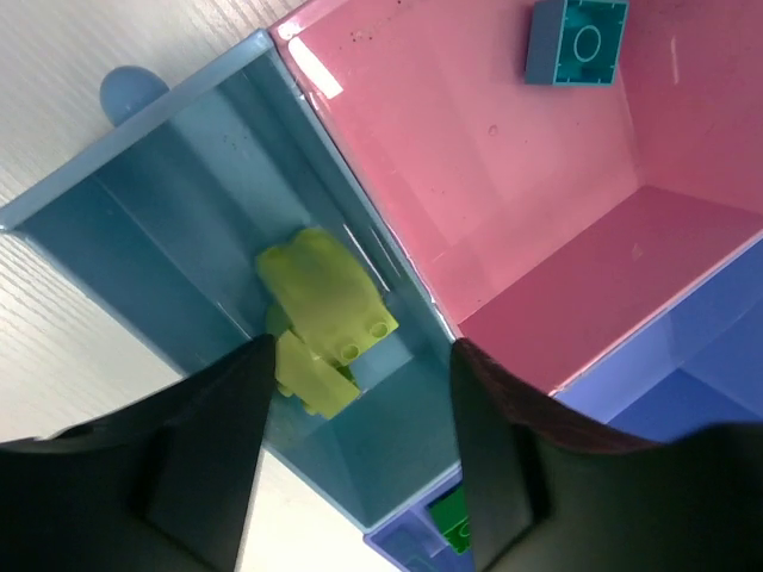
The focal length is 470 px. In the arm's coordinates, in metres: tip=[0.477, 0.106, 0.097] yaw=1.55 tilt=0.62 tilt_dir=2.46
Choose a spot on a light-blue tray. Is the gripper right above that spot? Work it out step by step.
Light-blue tray: at (155, 227)
Where the gripper would land: (317, 293)
Error right in the image ≈ -0.057 m
Error up in the image ≈ 0.027 m
Image right, in the arm's axes = (cos(yaw), sin(yaw)) = (cos(1.55), sin(1.55)) = (0.021, 1.000)
Image up, in the arm's axes = (-sin(yaw), cos(yaw)) = (-1.000, 0.021)
Move = error right · image right + error up · image up = -0.057 · (0.021, 1.000) + 0.027 · (-1.000, 0.021) = (-0.028, -0.056) m
New position = tip + move = (0.477, 0.106) + (-0.028, -0.056) = (0.449, 0.050) m
Distance to move = √((-0.028)² + (-0.056)²) = 0.063 m
Lined up (within 0.02 m)? 0.063 ≥ 0.02, so no
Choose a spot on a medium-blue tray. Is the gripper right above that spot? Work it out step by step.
Medium-blue tray: at (668, 405)
Where the gripper would land: (317, 293)
Error right in the image ≈ 0.248 m
Error up in the image ≈ -0.129 m
Image right, in the arm's axes = (cos(yaw), sin(yaw)) = (cos(1.55), sin(1.55)) = (0.021, 1.000)
Image up, in the arm's axes = (-sin(yaw), cos(yaw)) = (-1.000, 0.021)
Move = error right · image right + error up · image up = 0.248 · (0.021, 1.000) + (-0.129) · (-1.000, 0.021) = (0.134, 0.245) m
New position = tip + move = (0.477, 0.106) + (0.134, 0.245) = (0.611, 0.351) m
Distance to move = √(0.134² + 0.245²) = 0.279 m
Lined up (within 0.02 m)? 0.279 ≥ 0.02, so no
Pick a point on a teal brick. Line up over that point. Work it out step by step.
Teal brick: at (576, 42)
Where the gripper would land: (317, 293)
Error right in the image ≈ 0.111 m
Error up in the image ≈ 0.093 m
Image right, in the arm's axes = (cos(yaw), sin(yaw)) = (cos(1.55), sin(1.55)) = (0.021, 1.000)
Image up, in the arm's axes = (-sin(yaw), cos(yaw)) = (-1.000, 0.021)
Move = error right · image right + error up · image up = 0.111 · (0.021, 1.000) + 0.093 · (-1.000, 0.021) = (-0.091, 0.113) m
New position = tip + move = (0.477, 0.106) + (-0.091, 0.113) = (0.386, 0.219) m
Distance to move = √((-0.091)² + 0.113²) = 0.145 m
Lined up to begin with (within 0.02 m)? 0.145 ≥ 0.02, so no
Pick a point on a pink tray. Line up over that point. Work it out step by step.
Pink tray: at (477, 179)
Where the gripper would land: (317, 293)
Error right in the image ≈ 0.084 m
Error up in the image ≈ 0.037 m
Image right, in the arm's axes = (cos(yaw), sin(yaw)) = (cos(1.55), sin(1.55)) = (0.021, 1.000)
Image up, in the arm's axes = (-sin(yaw), cos(yaw)) = (-1.000, 0.021)
Move = error right · image right + error up · image up = 0.084 · (0.021, 1.000) + 0.037 · (-1.000, 0.021) = (-0.035, 0.085) m
New position = tip + move = (0.477, 0.106) + (-0.035, 0.085) = (0.442, 0.191) m
Distance to move = √((-0.035)² + 0.085²) = 0.092 m
Lined up to begin with (within 0.02 m)? 0.092 ≥ 0.02, so no
